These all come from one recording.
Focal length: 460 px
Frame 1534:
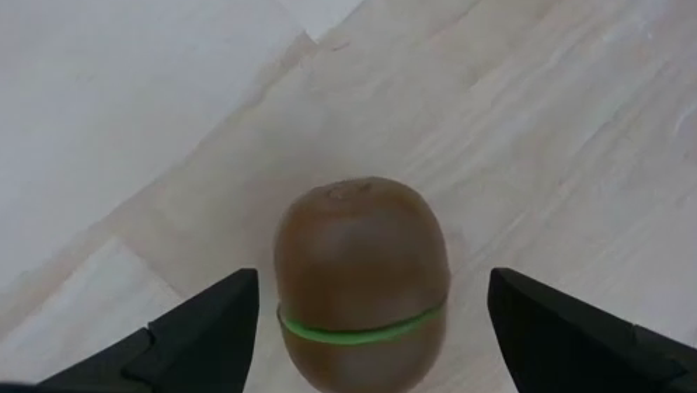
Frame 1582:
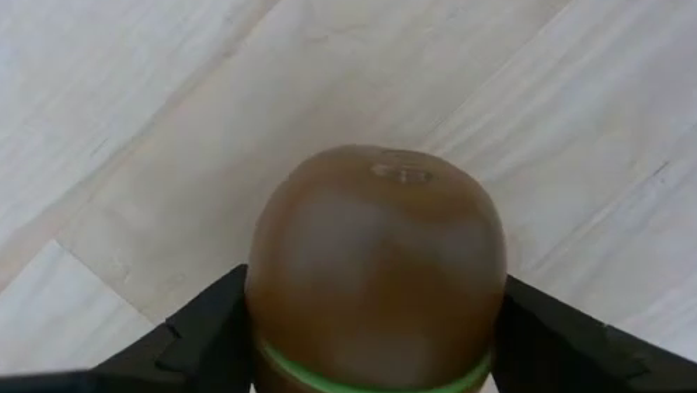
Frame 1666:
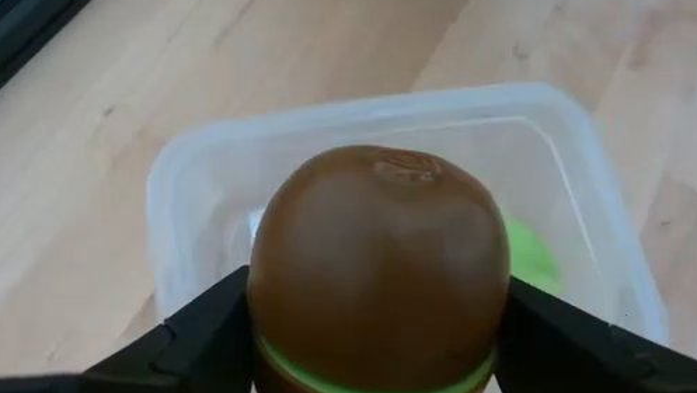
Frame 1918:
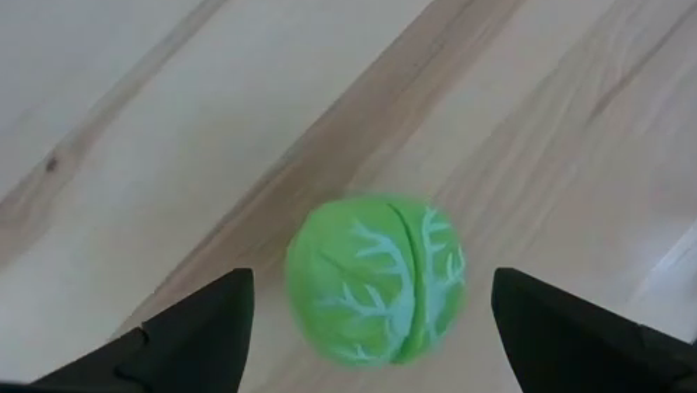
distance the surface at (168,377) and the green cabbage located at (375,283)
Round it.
6 centimetres
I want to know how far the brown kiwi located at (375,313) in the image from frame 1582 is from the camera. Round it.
7 centimetres
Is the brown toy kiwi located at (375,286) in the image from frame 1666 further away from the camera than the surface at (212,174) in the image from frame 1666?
No
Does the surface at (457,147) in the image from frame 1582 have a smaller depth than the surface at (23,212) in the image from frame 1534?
Yes
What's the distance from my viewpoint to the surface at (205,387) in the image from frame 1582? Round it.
6 centimetres
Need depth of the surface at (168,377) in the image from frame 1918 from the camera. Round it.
6 centimetres
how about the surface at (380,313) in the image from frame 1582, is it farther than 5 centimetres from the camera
Yes
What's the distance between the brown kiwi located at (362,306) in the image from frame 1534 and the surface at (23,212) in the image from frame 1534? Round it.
11 centimetres
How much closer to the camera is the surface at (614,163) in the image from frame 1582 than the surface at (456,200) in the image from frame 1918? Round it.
4 centimetres
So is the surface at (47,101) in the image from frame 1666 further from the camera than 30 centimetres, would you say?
No
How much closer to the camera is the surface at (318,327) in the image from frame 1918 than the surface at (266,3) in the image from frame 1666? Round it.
13 centimetres
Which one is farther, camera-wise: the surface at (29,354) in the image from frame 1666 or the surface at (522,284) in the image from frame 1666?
The surface at (29,354) in the image from frame 1666
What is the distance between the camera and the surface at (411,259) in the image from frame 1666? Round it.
8 centimetres
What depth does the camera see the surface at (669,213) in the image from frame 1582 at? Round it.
12 centimetres
